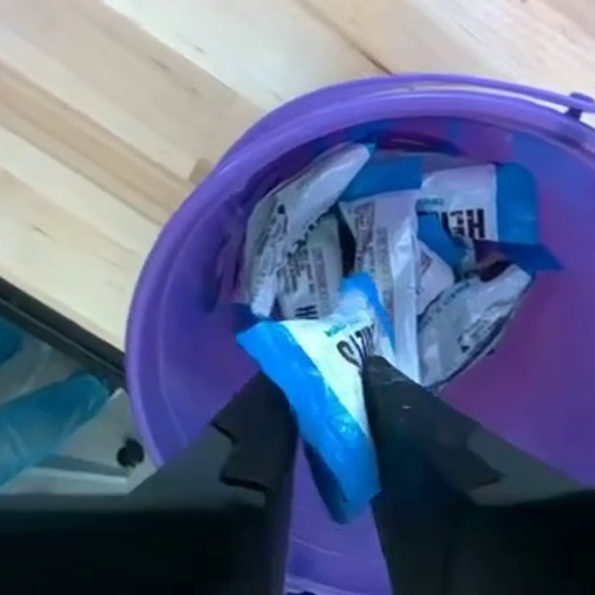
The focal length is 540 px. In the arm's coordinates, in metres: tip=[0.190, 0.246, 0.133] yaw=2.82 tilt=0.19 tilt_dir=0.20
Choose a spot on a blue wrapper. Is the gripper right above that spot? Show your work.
Blue wrapper: pixel (309, 354)
Spot straight below the gripper: (337, 389)
Offset right in the image ≈ -0.004 m
Offset up in the image ≈ 0.016 m
Image right, in the arm's axes = (cos(yaw), sin(yaw)) = (cos(2.82), sin(2.82)) = (-0.949, 0.316)
Image up, in the arm's axes = (-sin(yaw), cos(yaw)) = (-0.316, -0.949)
Move = offset right · image right + offset up · image up = -0.004 · (-0.949, 0.316) + 0.016 · (-0.316, -0.949) = (-0.001, -0.016) m
Goal = tip + move = (0.190, 0.246) + (-0.001, -0.016) = (0.189, 0.230) m
Length of the move = √((-0.001)² + (-0.016)²) = 0.016 m
Lined up (within 0.02 m)? 0.016 < 0.02, so yes
